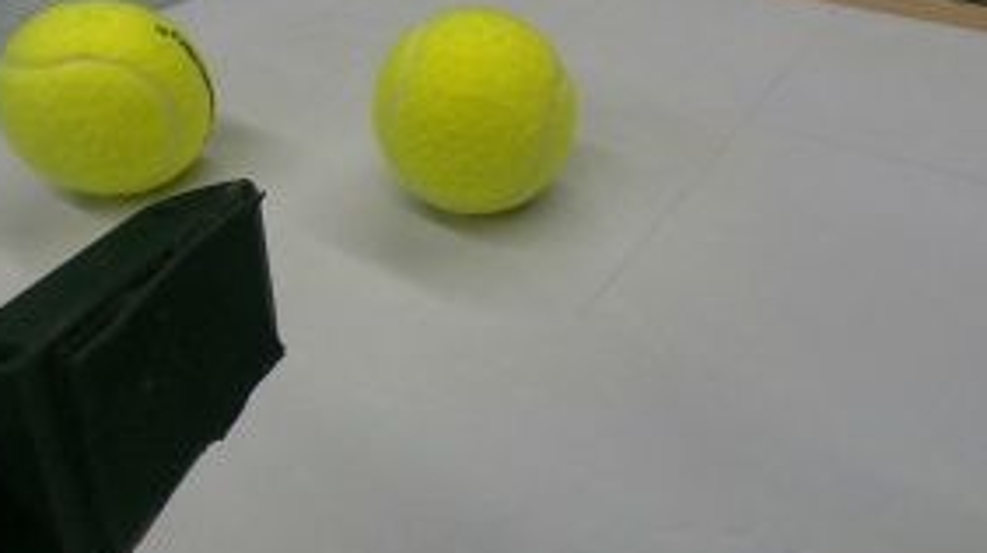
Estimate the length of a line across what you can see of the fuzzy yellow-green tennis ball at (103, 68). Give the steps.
Actual size: about 6.2 cm
Endpoints: (103, 1), (103, 194)
Apparent size = 194 - 1 = 193 px
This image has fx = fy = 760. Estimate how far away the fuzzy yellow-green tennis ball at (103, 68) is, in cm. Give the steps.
Depth = focal length * actual size / apparent size = 760 * 6.2 / 193 = 24.4 cm
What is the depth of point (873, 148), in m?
0.294
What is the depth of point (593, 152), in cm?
29.2
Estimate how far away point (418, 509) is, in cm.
16.7
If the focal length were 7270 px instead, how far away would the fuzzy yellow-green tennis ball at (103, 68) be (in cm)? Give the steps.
Depth = focal length * actual size / apparent size = 7270 * 6.2 / 193 = 233.5 cm
